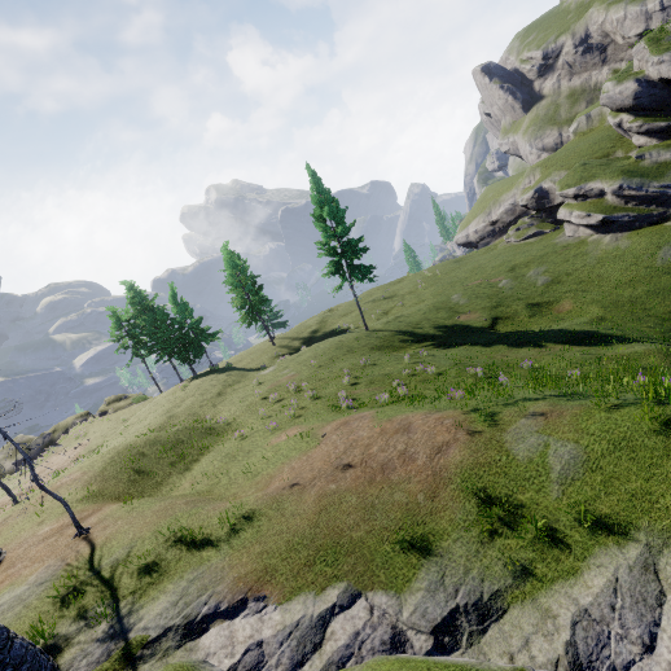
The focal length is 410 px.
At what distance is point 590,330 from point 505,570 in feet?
70.3

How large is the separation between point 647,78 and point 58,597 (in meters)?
52.9

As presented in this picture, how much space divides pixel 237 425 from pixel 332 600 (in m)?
17.1

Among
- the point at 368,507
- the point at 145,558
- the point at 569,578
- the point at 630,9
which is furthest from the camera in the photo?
the point at 630,9

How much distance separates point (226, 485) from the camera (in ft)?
61.7

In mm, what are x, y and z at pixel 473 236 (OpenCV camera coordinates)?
(20850, -14993, 60964)

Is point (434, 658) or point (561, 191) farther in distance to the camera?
point (561, 191)

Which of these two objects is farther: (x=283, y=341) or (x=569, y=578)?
(x=283, y=341)

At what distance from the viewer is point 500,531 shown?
1045 cm

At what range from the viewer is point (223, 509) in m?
15.3

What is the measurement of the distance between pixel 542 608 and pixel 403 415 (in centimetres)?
849

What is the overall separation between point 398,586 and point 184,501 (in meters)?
10.2

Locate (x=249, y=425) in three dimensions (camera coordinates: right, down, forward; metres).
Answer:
(-5.17, 5.41, 25.65)

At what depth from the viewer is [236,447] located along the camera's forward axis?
2235cm

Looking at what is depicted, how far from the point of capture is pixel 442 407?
16.3 m

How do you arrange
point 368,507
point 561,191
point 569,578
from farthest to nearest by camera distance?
point 561,191 → point 368,507 → point 569,578

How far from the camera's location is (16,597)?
14.3 metres

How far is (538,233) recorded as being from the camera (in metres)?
47.5

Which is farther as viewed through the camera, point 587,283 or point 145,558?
point 587,283

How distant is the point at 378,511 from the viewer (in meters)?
12.5

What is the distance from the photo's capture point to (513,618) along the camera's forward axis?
883 centimetres

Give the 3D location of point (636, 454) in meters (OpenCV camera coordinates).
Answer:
(7.43, 2.91, 9.97)

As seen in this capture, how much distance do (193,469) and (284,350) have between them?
27.6m
